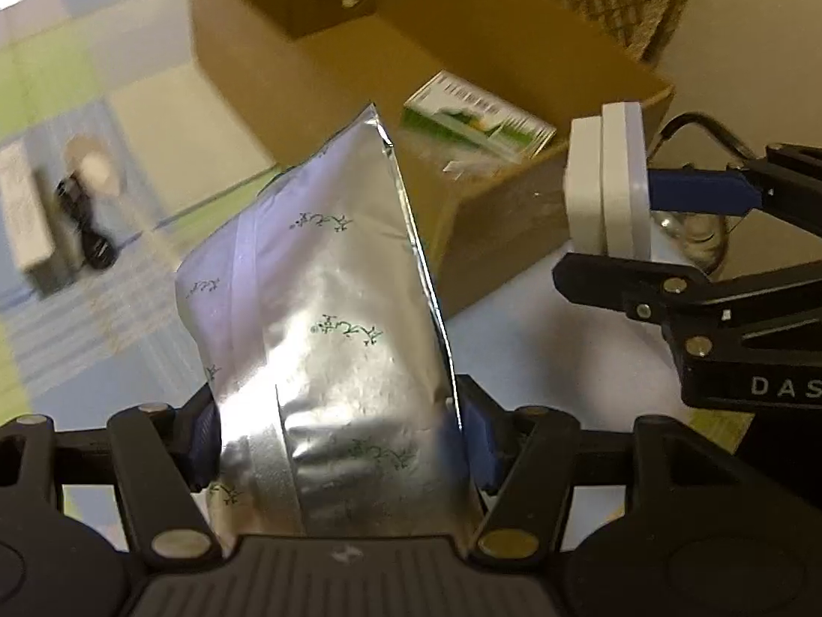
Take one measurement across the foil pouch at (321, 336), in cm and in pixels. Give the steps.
Real size ≈ 5.9 cm
Opposite edges: (200, 357), (440, 316)
Size in the image = √((440 - 200)² + (357 - 316)²) = 243 px
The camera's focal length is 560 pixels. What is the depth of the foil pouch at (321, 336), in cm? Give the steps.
Depth = focal length · real size / size in the image = 560 · 5.9 / 243 = 13.6 cm
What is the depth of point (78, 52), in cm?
50.7
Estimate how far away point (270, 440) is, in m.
0.116
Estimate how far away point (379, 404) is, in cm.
12.0
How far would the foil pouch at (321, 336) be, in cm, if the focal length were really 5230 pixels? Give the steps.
Depth = focal length · real size / size in the image = 5230 · 5.9 / 243 = 127.0 cm
